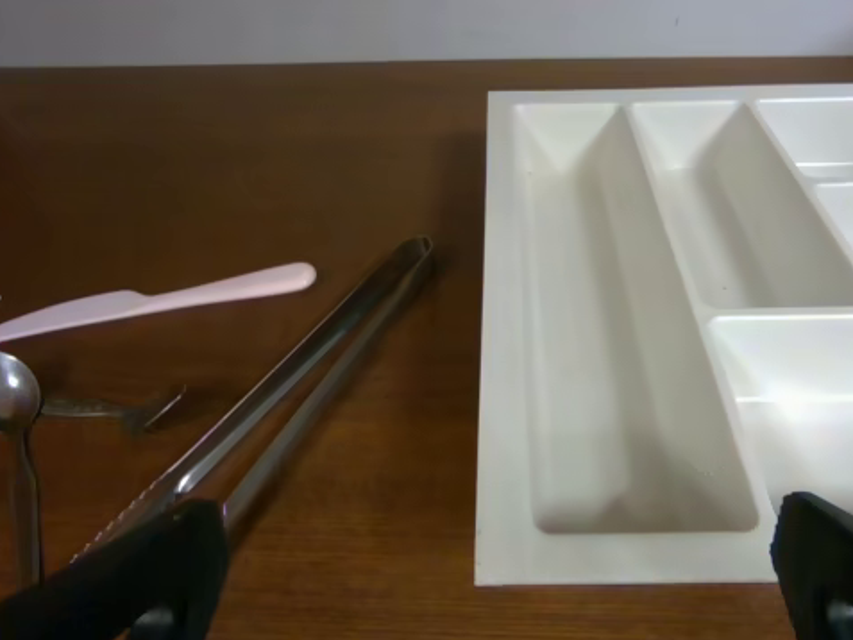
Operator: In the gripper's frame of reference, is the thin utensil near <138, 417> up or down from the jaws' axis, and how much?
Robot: The gripper should go 9.0cm down.
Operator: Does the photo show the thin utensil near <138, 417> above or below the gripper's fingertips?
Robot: The thin utensil near <138, 417> appears above the gripper's fingertips in the photo.
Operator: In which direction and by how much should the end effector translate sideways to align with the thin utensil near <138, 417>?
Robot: About 17.4cm left, I think.
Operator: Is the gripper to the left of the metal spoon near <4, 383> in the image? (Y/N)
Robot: N
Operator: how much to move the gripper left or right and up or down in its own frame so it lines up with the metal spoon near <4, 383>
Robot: It's 23.2cm left and 7.1cm down in the gripper's frame.
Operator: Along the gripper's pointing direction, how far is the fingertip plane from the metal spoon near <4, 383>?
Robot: The metal spoon near <4, 383> is 15.5cm ahead.
